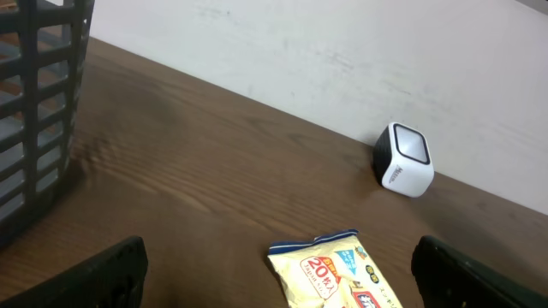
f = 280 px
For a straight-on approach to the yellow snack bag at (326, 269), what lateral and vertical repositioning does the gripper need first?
Right by 4.9 cm, down by 14.0 cm.

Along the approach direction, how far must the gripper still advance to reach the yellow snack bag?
11.6 cm.

